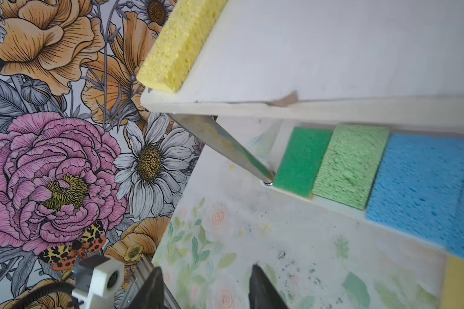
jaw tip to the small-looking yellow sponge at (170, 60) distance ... 15.8 cm
